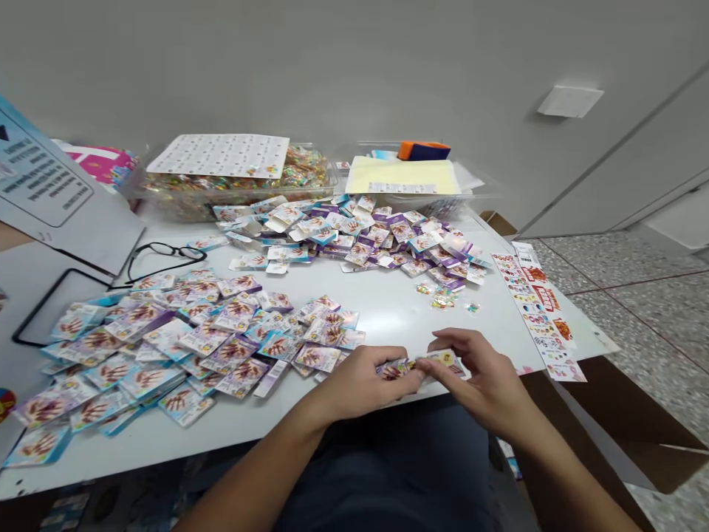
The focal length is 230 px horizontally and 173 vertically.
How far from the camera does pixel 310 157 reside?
2.245 ft

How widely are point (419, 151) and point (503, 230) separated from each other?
2.630 ft

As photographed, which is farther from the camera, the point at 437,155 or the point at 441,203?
the point at 437,155

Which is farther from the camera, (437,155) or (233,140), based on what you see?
(437,155)

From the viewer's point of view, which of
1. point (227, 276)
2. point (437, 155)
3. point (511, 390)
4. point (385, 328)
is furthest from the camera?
point (437, 155)

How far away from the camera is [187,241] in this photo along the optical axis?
1.785 ft

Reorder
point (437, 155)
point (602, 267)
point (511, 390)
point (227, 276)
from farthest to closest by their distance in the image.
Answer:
point (602, 267)
point (437, 155)
point (227, 276)
point (511, 390)

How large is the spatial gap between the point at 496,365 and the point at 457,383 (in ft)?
0.142

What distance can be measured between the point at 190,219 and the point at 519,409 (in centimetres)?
73.6

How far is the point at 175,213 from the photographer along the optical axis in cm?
56.5

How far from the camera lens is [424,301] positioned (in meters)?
0.471

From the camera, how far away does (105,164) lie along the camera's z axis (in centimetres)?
53.3

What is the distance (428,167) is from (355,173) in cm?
19.4

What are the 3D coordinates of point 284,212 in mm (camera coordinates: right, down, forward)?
(-146, -149, 497)

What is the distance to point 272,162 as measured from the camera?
548 mm

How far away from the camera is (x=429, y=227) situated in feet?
1.795

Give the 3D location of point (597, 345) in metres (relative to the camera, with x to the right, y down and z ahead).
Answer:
(0.466, 0.202, 0.425)

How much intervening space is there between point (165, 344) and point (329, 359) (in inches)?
8.22

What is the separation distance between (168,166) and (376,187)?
44.9cm

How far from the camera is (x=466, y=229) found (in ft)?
2.140

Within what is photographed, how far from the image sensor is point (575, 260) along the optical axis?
1.666m

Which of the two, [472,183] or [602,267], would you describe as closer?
[472,183]

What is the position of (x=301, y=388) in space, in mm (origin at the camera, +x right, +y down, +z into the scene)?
(-78, 241, 350)
